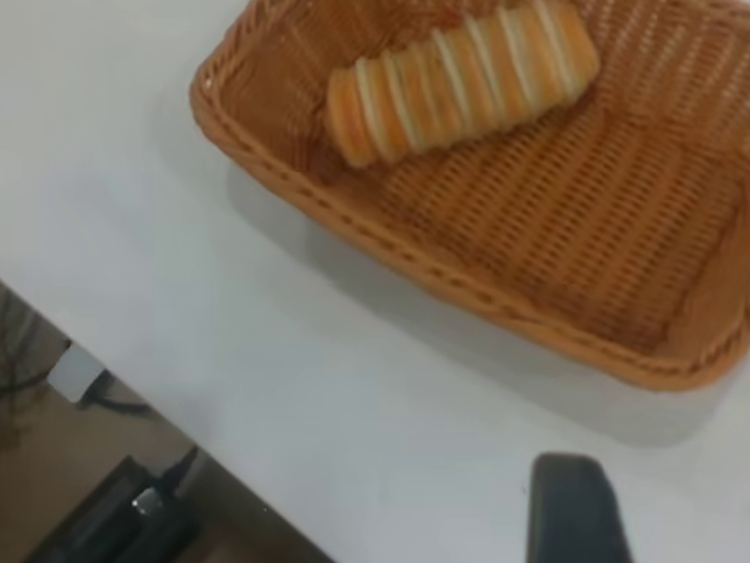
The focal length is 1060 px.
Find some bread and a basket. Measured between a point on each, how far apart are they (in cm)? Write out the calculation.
Bread: pixel (486, 76), depth ≈ 55.2 cm
Basket: pixel (633, 230), depth ≈ 55.7 cm
Difference across the image ≈ 11.1 cm
Depth difference = 55.7 − 55.2 = 0.5 cm
Straight-line distance = √(difference across the image² + depth difference²) = √(11.1² + 0.5²) = 11.1 cm
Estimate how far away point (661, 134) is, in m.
0.58
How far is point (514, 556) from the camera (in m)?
0.51
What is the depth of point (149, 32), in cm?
65.0
